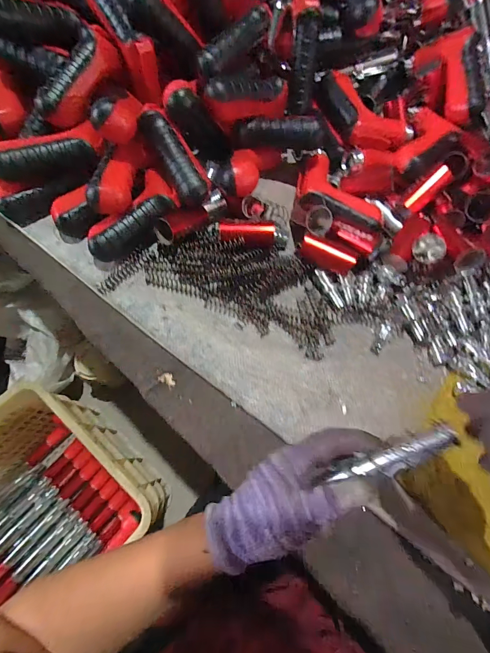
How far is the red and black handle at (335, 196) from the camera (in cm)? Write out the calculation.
Edge pixels: (310, 157), (380, 229)
Physical size ~ 12.7 cm
Apparent size = sqrt((380 - 310)**2 + (229 - 157)**2) = 100 px
Focal length ~ 330 px
Depth = focal length * physical size / apparent size = 330 * 12.7 / 100 = 41.9 cm
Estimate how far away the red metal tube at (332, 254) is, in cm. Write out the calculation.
Edge pixels: (300, 243), (352, 269)
Physical size ~ 6.7 cm
Apparent size = sqrt((352 - 300)**2 + (269 - 243)**2) = 58 px
Depth = focal length * physical size / apparent size = 330 * 6.7 / 58 = 38.1 cm
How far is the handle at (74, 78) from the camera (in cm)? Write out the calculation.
Edge pixels: (108, 39), (47, 121)
Physical size ~ 11.5 cm
Apparent size = sqrt((108 - 47)**2 + (121 - 39)**2) = 102 px
Depth = focal length * physical size / apparent size = 330 * 11.5 / 102 = 37.2 cm
